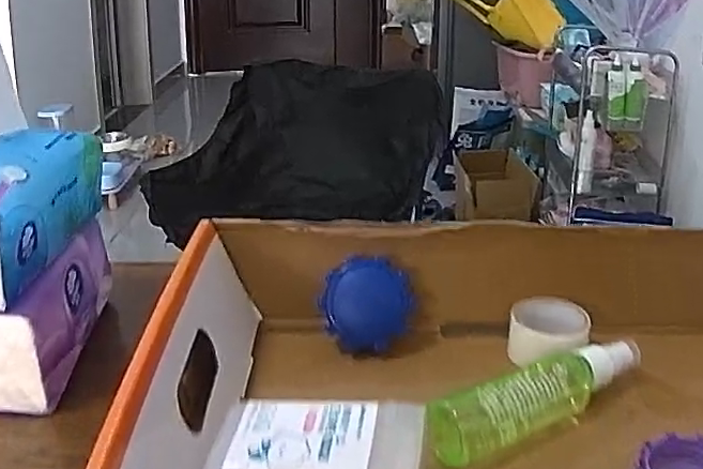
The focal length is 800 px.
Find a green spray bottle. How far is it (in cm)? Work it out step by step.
Location: (531, 403)
Edges: (518, 368), (546, 435)
Size in pixels = sqrt((546 - 518)^2 + (435 - 368)^2) = 73 px
Real size ≈ 3.6 cm
Depth = focal length * real size / size in pixels = 800 * 3.6 / 73 = 39.5 cm
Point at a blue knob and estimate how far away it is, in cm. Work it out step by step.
Location: (368, 303)
Edges: (368, 255), (368, 356)
Size in pixels = 356 - 255 = 101 px
Real size ≈ 5.4 cm
Depth = focal length * real size / size in pixels = 800 * 5.4 / 101 = 42.8 cm
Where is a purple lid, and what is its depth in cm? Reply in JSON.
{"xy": [687, 463], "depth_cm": 33.7}
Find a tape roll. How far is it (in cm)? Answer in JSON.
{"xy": [546, 329], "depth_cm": 45.1}
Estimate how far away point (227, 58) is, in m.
4.49
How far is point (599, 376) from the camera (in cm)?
39.9
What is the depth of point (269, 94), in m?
1.67
